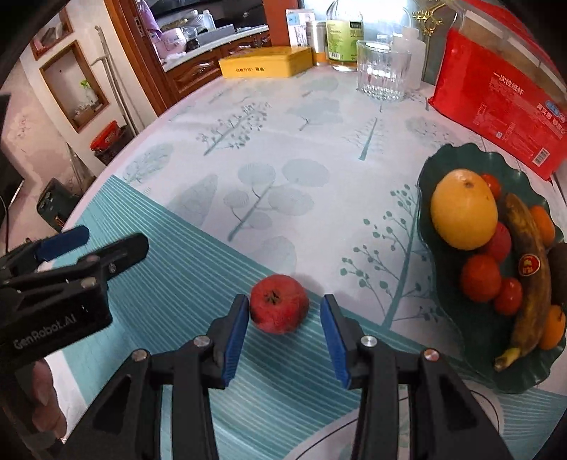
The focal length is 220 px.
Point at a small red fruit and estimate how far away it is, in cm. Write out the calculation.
Position in the image: (278, 299)
Edges: (250, 304), (309, 304)
Apparent size = 309 - 250 = 59 px
Actual size ≈ 3.2 cm
Depth = focal length × actual size / apparent size = 220 × 3.2 / 59 = 11.9 cm
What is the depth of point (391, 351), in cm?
6.8
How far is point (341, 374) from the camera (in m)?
0.072
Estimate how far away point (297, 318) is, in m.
0.110
